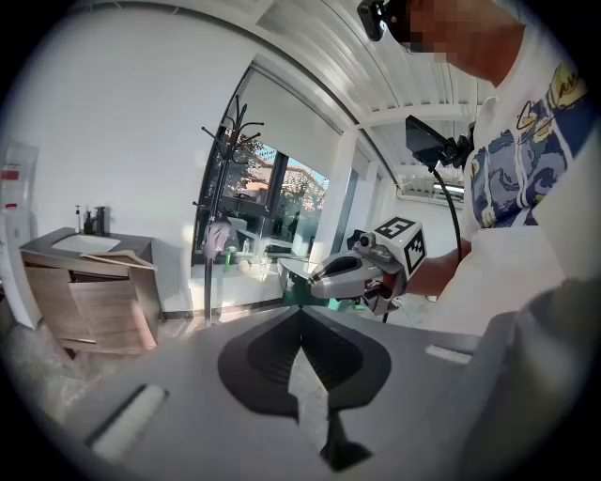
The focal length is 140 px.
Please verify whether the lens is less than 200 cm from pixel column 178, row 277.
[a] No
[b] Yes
[b] Yes

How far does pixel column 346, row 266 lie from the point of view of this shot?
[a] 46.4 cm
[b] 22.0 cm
[b] 22.0 cm

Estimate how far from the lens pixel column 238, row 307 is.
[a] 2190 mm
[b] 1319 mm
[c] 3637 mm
[b] 1319 mm

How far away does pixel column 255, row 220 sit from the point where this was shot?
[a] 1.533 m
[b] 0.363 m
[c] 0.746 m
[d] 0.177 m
[a] 1.533 m

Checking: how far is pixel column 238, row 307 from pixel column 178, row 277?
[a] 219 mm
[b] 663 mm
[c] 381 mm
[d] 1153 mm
[b] 663 mm

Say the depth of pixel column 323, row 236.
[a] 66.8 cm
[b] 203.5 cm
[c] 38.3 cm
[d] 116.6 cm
[b] 203.5 cm

